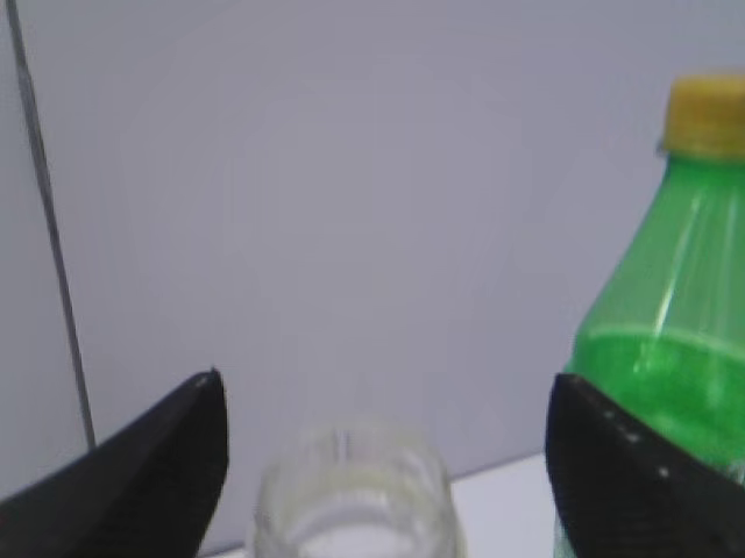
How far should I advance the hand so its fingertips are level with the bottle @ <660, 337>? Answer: The axial distance from the jaws to the bottle @ <660, 337> is 4.3 centimeters.
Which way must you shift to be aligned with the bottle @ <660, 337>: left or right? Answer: Measured against the claw, the bottle @ <660, 337> lies right.
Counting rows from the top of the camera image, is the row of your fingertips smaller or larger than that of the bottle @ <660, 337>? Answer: The row number is larger for the fingertips.
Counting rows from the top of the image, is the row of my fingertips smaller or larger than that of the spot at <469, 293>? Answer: The row number is larger for the fingertips.
